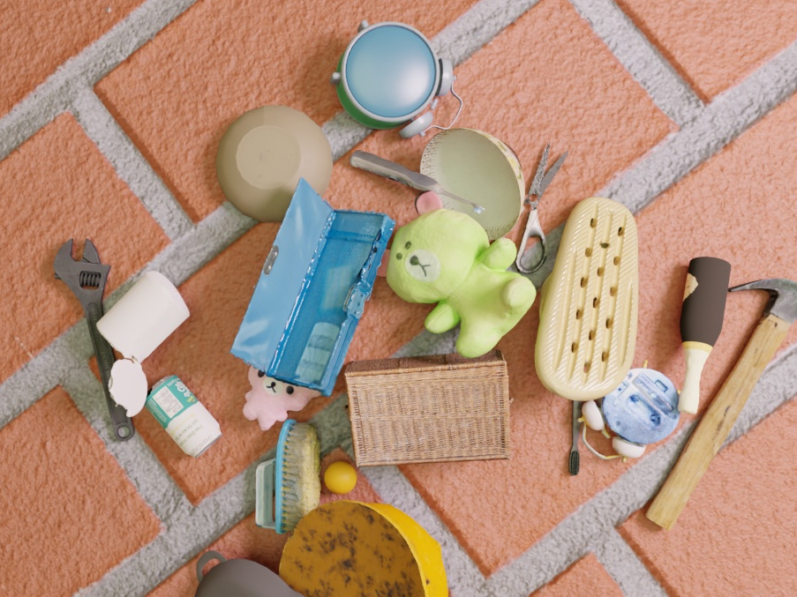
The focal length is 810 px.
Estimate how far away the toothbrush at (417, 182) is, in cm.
98.9
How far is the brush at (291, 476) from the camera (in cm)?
100.3
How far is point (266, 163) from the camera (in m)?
0.999
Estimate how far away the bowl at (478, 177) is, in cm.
97.4
